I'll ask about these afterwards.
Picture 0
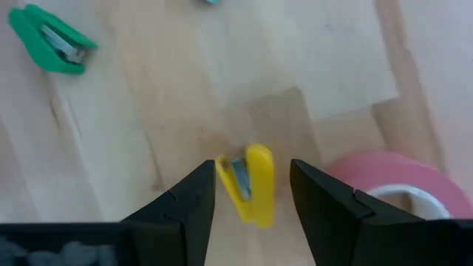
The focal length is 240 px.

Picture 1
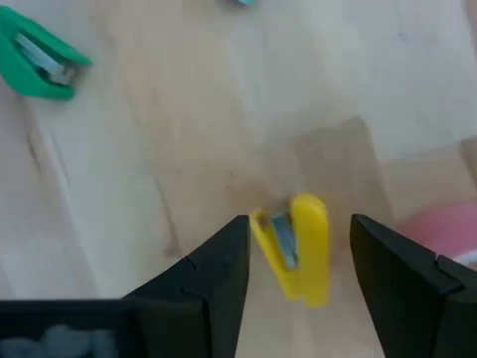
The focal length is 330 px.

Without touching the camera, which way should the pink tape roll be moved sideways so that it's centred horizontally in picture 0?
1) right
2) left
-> 2
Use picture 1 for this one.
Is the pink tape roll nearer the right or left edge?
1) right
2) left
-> 1
